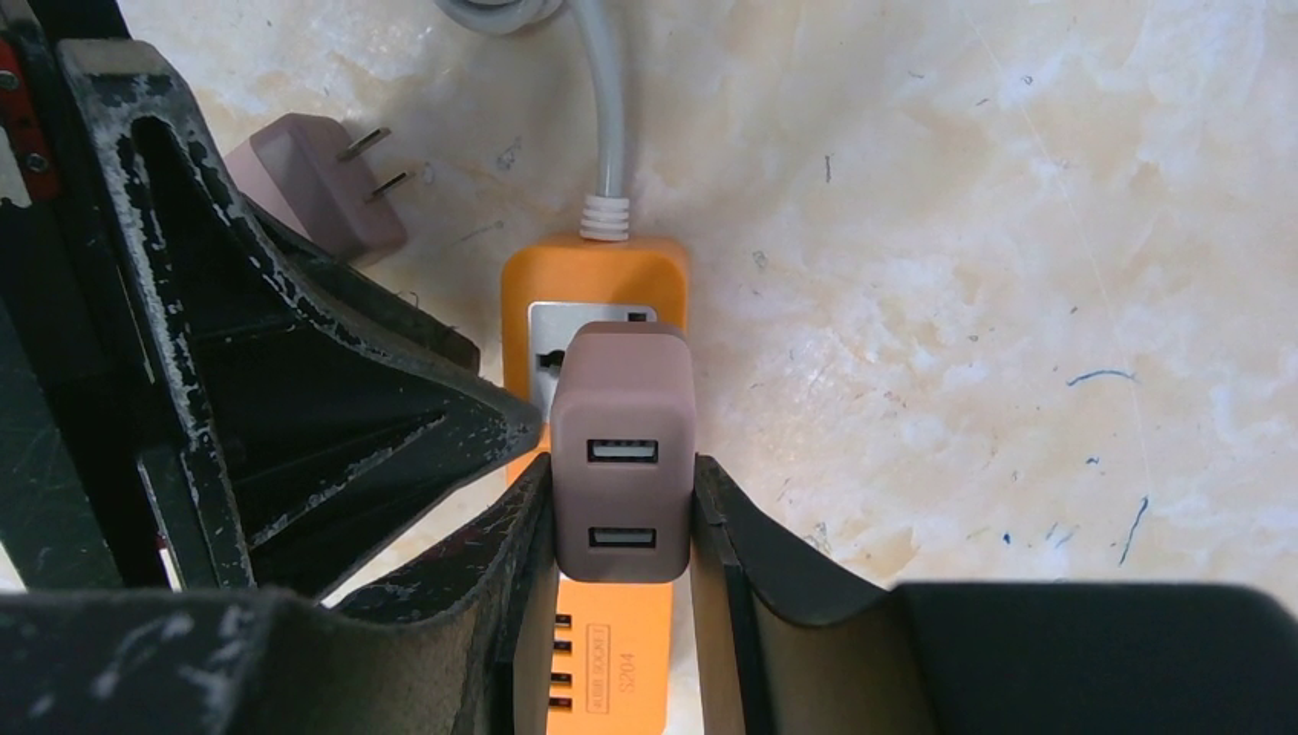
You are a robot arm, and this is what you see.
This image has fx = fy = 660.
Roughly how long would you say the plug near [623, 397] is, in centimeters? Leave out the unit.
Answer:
5.3
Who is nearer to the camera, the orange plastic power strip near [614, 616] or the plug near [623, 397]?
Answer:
plug
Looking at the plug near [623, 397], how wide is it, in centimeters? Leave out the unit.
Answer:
2.5
